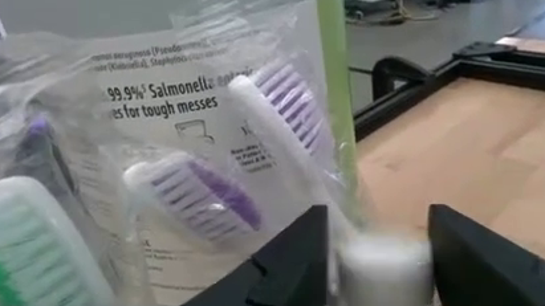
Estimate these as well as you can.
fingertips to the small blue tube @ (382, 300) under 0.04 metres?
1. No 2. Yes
2. Yes
